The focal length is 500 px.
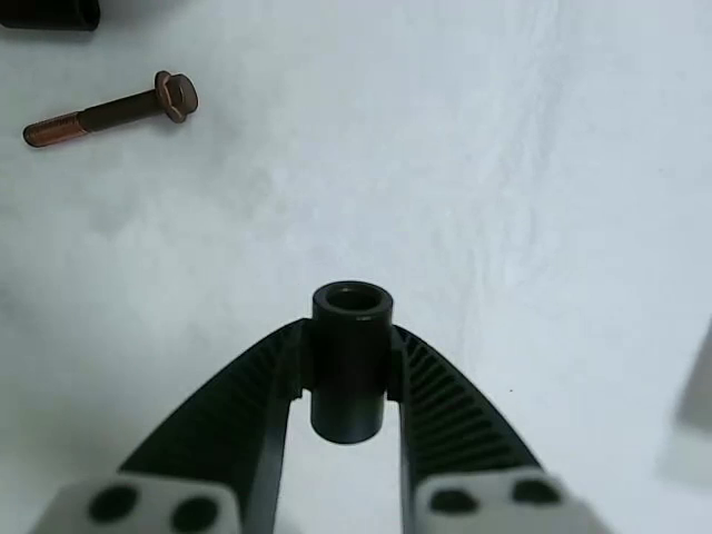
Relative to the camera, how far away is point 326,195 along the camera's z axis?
0.223 metres

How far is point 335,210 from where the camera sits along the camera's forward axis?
0.737 ft

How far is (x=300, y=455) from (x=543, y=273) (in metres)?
0.150

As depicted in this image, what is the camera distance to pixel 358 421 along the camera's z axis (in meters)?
0.133

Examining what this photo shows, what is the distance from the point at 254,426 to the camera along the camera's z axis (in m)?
0.092

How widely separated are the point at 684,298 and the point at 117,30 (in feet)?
0.901

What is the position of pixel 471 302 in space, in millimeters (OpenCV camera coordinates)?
(49, 16, 235)

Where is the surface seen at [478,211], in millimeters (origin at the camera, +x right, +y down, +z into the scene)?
(50, -25, 224)

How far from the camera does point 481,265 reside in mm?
231

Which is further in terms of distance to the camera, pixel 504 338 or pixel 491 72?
pixel 504 338

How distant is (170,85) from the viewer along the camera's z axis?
0.652 ft

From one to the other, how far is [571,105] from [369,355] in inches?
5.97

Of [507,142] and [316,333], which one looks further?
[507,142]

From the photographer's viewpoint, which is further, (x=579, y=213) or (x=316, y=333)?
(x=579, y=213)

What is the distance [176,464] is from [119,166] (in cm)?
17.5

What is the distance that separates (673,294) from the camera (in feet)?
0.764

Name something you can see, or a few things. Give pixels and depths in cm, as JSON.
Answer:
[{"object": "black cylindrical sleeve", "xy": [350, 373], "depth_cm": 12.7}]

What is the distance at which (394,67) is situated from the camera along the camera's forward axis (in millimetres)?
209
